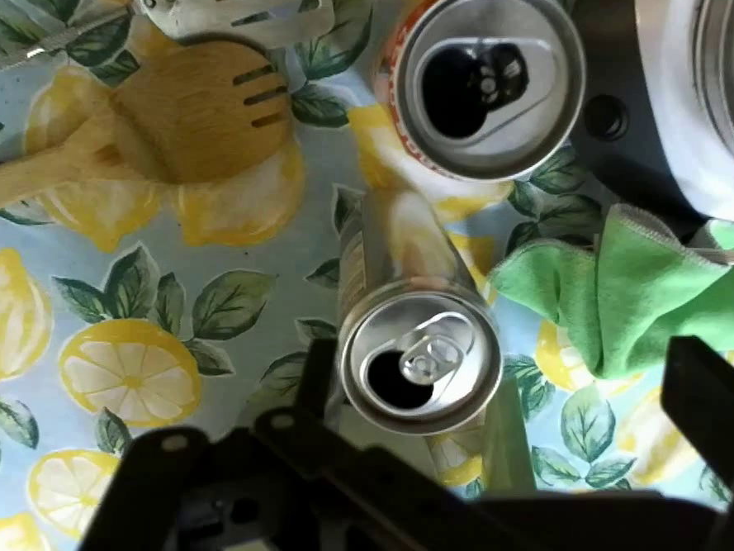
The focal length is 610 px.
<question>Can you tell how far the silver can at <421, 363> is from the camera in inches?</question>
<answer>Roughly 8 in.</answer>
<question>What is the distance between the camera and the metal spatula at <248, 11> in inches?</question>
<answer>Roughly 11 in.</answer>
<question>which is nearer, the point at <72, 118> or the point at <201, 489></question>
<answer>The point at <201, 489>.</answer>
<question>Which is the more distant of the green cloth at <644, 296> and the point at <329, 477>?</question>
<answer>The green cloth at <644, 296>.</answer>
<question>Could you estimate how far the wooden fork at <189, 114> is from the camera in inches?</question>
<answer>Roughly 12 in.</answer>
